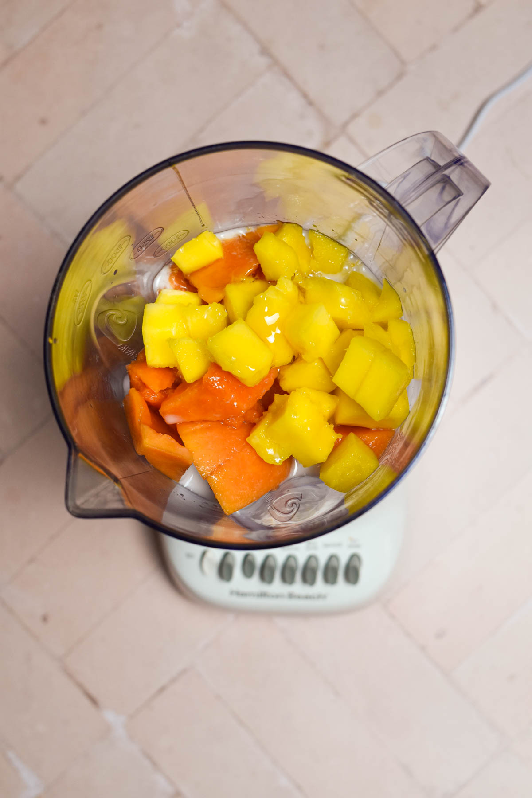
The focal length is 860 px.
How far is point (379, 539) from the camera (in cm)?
43.8
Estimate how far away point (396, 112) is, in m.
0.46
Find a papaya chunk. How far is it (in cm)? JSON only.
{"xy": [213, 397], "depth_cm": 34.3}
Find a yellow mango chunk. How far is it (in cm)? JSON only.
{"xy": [295, 431], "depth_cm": 33.5}
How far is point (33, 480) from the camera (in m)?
0.47
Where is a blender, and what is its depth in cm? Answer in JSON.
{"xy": [108, 336], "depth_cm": 36.7}
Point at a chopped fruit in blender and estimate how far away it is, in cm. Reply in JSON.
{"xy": [248, 354], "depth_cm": 33.5}
